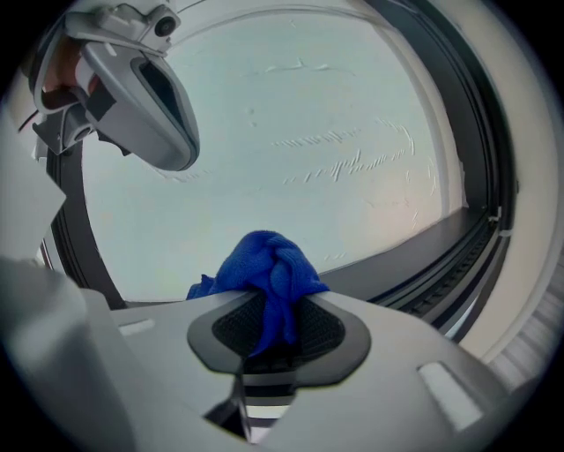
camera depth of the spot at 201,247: 6in
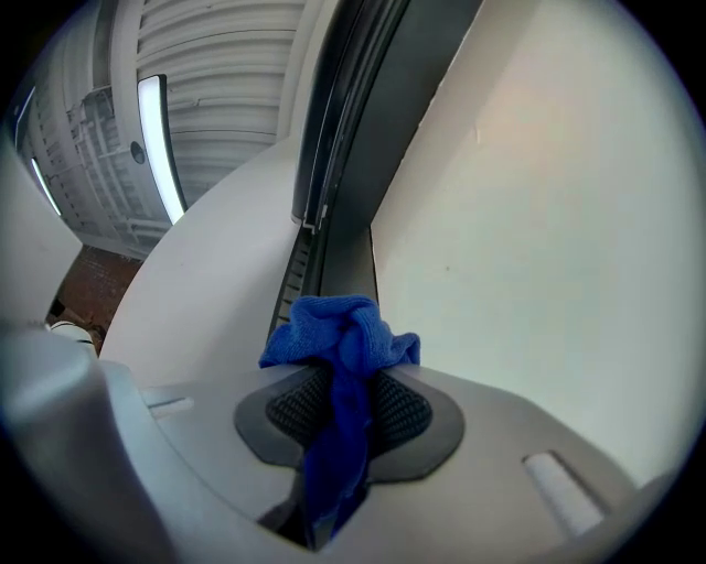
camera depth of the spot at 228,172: 42in
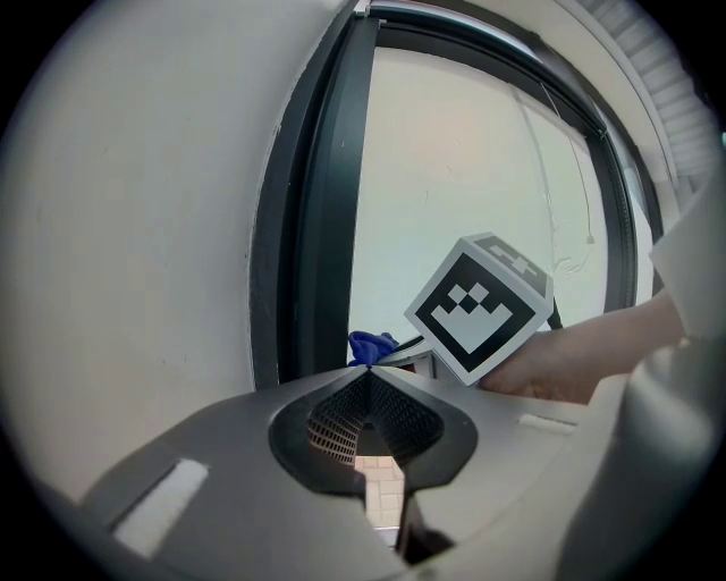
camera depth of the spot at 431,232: 9in
